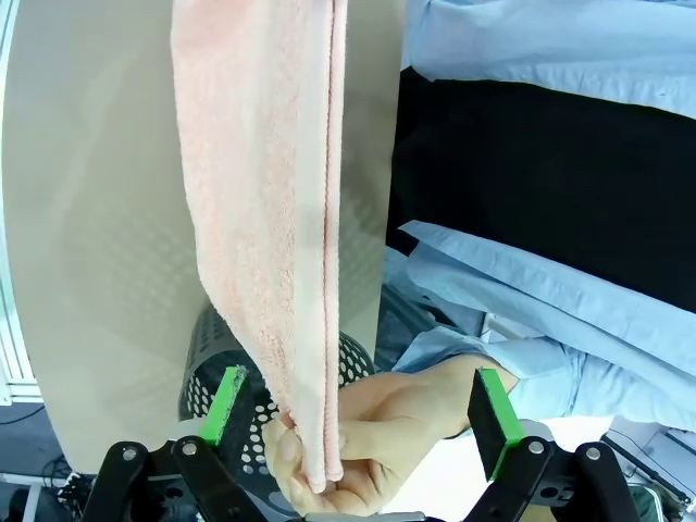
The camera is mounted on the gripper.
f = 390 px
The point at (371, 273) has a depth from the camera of six hundred forty-seven millimetres.
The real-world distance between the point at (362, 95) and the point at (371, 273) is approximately two hundred eighty-five millimetres.
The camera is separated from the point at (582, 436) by one thousand one hundred ninety-nine millimetres.
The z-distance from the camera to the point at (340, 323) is six hundred fifty-four millimetres.
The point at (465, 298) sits five hundred thirty millimetres from the camera.
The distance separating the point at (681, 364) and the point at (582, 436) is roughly one thousand one hundred eighty-five millimetres.
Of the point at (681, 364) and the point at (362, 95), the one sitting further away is the point at (362, 95).
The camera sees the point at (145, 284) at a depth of five hundred ten millimetres.
